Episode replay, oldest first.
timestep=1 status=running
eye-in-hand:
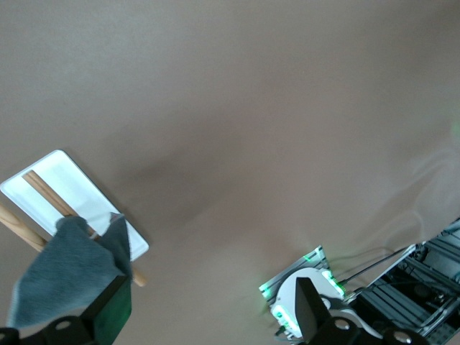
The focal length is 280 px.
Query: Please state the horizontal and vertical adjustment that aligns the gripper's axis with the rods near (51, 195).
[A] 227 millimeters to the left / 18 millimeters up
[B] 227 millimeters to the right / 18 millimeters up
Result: A
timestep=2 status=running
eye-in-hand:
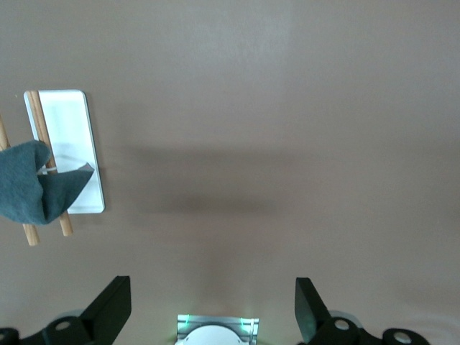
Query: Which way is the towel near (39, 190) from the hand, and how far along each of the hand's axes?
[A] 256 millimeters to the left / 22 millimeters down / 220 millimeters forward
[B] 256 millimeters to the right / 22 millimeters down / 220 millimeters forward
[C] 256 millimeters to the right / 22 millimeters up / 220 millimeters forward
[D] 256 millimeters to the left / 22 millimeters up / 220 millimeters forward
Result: D
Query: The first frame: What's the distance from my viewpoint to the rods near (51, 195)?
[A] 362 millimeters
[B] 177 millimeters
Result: A
